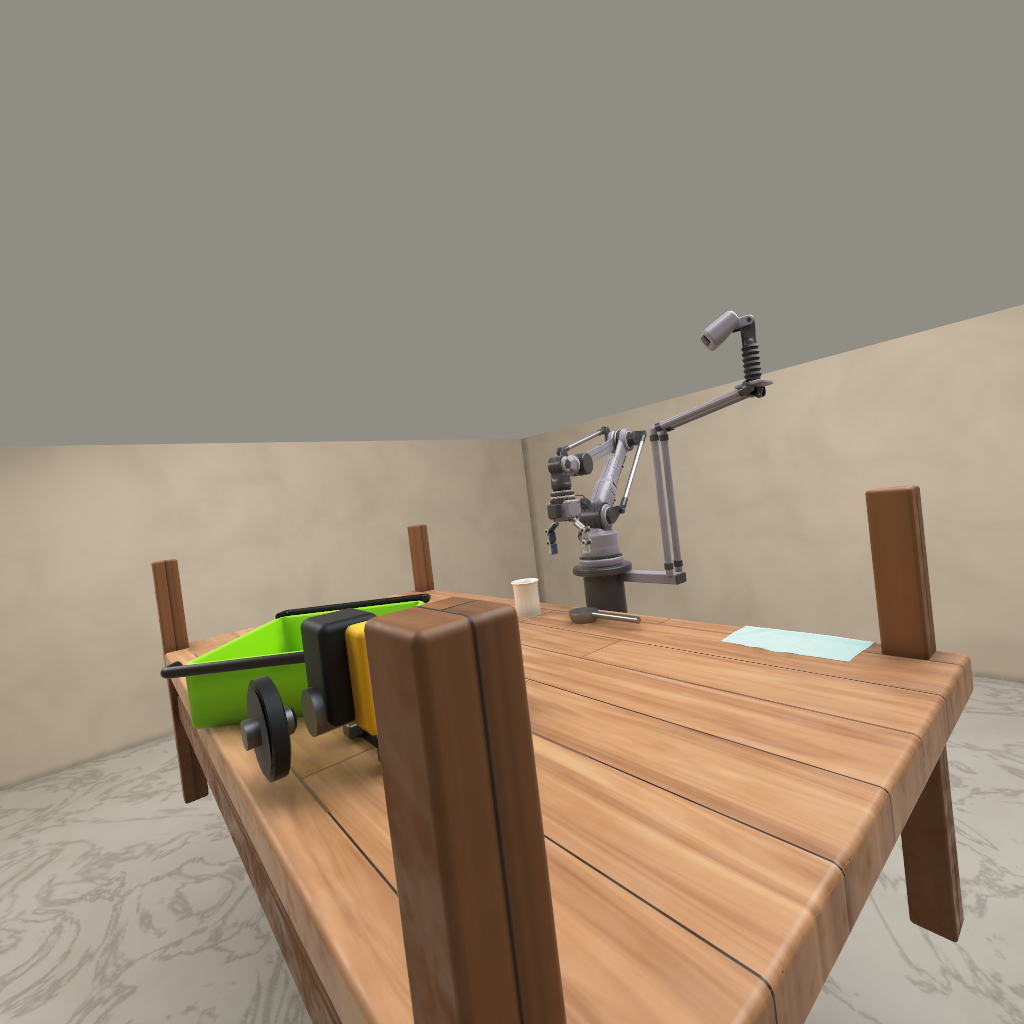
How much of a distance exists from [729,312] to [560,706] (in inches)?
33.76

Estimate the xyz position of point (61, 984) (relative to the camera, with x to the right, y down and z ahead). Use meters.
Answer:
(-1.180, 1.238, 1.293)

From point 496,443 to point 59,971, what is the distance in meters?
3.86

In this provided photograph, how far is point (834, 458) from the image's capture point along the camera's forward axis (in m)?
2.76

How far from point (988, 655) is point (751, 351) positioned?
2434 mm

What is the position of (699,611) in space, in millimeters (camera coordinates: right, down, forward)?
(1329, 705, 3498)

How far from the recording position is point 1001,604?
2.30 m

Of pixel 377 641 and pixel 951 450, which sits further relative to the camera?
pixel 951 450

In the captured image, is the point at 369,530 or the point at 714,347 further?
the point at 369,530

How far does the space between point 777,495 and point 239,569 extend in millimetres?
3394

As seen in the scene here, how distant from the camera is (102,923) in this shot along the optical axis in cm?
148.7

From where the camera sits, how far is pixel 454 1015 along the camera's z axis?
8.61 inches

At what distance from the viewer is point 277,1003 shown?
1.17 meters

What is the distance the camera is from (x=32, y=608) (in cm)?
253.9

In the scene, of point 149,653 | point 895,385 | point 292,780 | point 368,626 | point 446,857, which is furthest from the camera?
point 149,653

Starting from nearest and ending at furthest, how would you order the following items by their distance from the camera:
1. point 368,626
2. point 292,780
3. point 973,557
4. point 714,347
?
1. point 368,626
2. point 292,780
3. point 714,347
4. point 973,557

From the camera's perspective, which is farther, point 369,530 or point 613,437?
point 369,530

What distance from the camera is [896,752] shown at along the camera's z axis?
0.53m

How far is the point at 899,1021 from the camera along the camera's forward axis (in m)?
0.98

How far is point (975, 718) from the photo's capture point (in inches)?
79.96

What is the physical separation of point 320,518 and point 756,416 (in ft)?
9.74

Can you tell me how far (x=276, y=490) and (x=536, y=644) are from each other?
9.212 feet

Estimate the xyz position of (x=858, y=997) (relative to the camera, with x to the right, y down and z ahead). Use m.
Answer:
(0.724, 1.014, 1.031)
